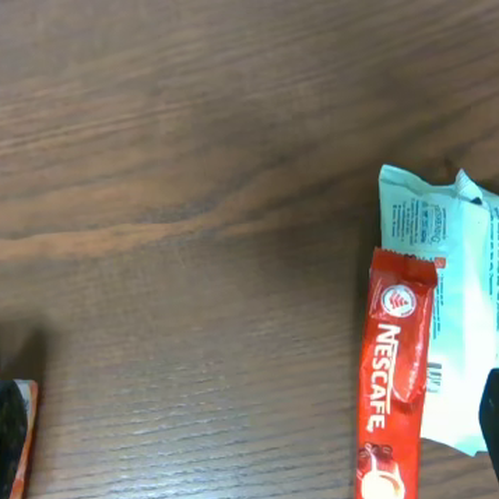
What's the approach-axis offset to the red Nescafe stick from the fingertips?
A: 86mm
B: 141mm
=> A
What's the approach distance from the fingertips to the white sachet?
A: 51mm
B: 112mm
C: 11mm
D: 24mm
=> B
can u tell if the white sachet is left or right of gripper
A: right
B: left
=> A
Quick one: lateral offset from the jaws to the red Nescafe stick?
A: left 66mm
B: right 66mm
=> B
